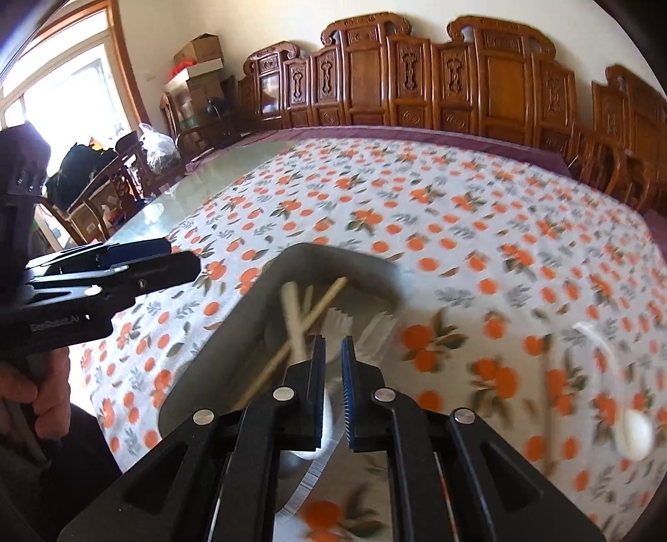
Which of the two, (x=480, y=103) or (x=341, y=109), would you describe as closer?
(x=480, y=103)

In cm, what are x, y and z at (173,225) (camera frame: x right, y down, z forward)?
(-34.4, -12.2, 47.2)

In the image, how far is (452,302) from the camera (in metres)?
0.23

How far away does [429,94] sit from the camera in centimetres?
90.0

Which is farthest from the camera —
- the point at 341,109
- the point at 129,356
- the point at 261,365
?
the point at 341,109

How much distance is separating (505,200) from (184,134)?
5.934 ft

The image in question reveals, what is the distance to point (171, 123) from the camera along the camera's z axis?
137.7cm

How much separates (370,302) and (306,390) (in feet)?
0.53

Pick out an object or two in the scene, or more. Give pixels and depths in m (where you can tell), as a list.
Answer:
- tray (249, 300): 0.210 m
- white spoon (632, 429)

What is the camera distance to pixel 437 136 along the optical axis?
2.897ft

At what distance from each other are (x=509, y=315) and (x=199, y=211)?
1.858 ft

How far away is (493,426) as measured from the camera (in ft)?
0.46

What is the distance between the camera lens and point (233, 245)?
360mm

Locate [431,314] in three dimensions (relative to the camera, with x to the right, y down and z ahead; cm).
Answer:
(9.1, 3.0, 22.2)

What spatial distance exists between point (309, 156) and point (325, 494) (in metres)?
0.63

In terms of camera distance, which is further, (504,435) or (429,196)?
(429,196)

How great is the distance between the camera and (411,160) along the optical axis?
0.47 metres

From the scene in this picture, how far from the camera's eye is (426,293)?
0.784 feet
